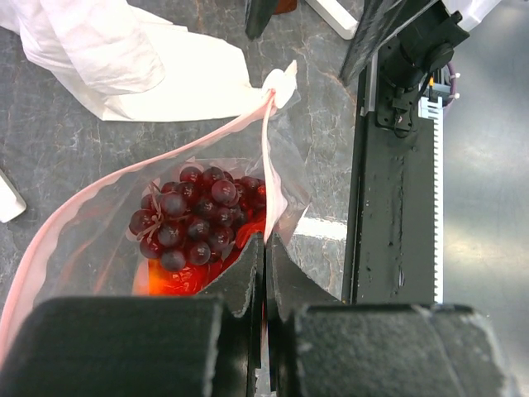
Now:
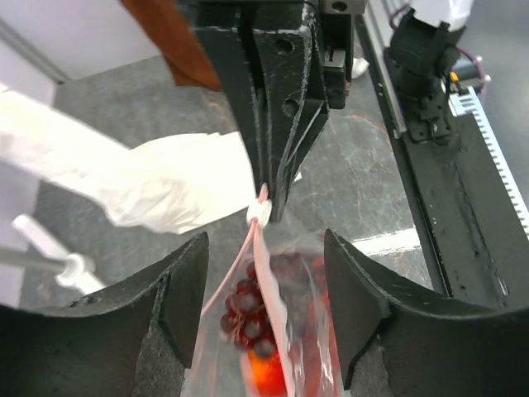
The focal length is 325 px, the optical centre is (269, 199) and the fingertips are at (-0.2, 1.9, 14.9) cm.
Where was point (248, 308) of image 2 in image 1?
[172, 210]
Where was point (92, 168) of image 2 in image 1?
out of view
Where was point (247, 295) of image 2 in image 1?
[176, 196]
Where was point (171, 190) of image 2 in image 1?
[128, 37]
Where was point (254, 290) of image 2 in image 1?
[184, 195]
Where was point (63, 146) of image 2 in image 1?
out of view
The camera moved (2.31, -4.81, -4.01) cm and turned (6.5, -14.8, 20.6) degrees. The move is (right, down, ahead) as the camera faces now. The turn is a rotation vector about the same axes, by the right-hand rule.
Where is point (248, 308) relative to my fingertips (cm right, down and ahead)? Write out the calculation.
Match in image 1: (172, 210)
Lens distortion: small
Corrected for the turn = (172, 210) rotated by (-6.5, 14.8, -20.6) degrees = (272, 264)
Shift in y = 264 - 308 = -44 px
Pixels from centre = 264 - 199 = 65 px
Depth = (focal length × move down - pixels from centre × move ahead) / shift = (325 × (-4.81) - 65 × (-4.01)) / (-44) = (-1563.25 - (-260.65)) / (-44) = -1302.6 / (-44) = 29.6 cm
Right of the camera = (x - centre x) × depth / focal length = (248 - 269) × 29.6 / 325 = -1.9 cm
Down from the camera = (y - centre y) × depth / focal length = (308 - 199) × 29.6 / 325 = 9.9 cm
Offset = (right, down, depth) - fingertips = (-1.9, 9.9, 29.6) - (-0.2, 1.9, 14.9) = (-1.7, 8.0, 14.7) cm
Between the fingers? no
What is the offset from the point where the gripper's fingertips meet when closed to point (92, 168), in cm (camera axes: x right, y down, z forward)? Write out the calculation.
Match in image 1: out of view, so can't triangulate
Depth ≈ 23.8 cm
Right of the camera = (x - centre x) × depth / focal length = (92 - 269) × 23.8 / 325 = -13.0 cm
Down from the camera = (y - centre y) × depth / focal length = (168 - 199) × 23.8 / 325 = -2.3 cm
Offset = (right, down, depth) - fingertips = (-13.0, -2.3, 23.8) - (-0.2, 1.9, 14.9) = (-12.8, -4.2, 8.9) cm
Between the fingers? no
